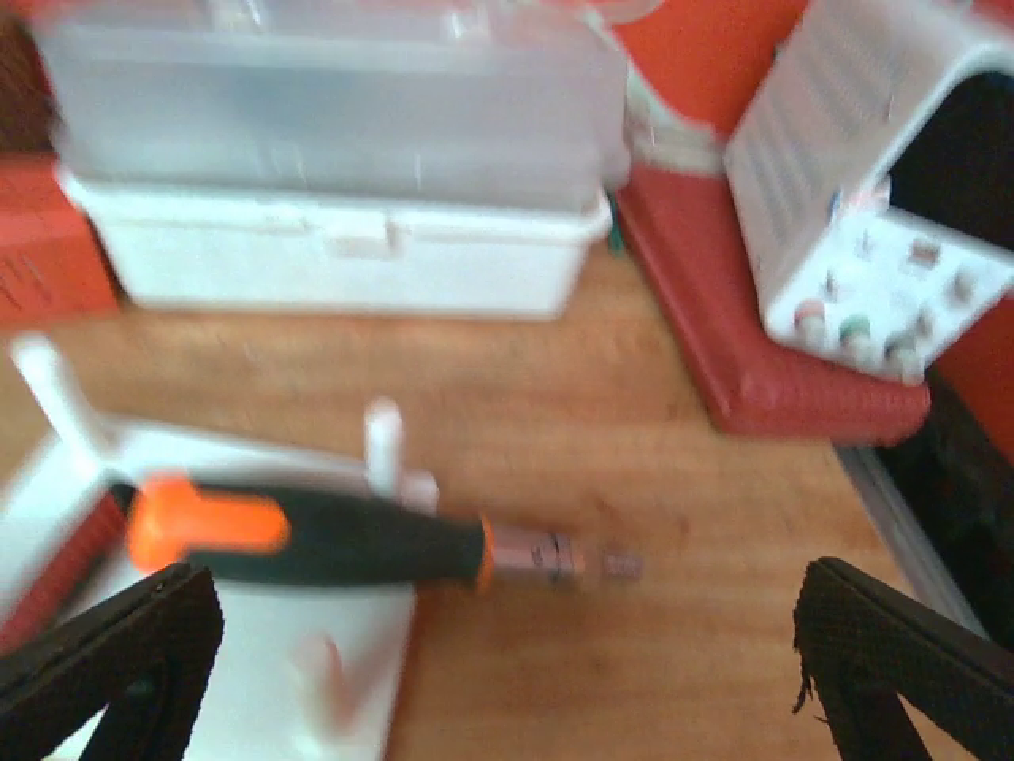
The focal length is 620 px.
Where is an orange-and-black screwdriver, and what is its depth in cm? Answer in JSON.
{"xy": [259, 535], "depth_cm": 19.1}
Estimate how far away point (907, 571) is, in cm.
30.5
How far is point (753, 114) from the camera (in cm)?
40.9
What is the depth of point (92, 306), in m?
0.313
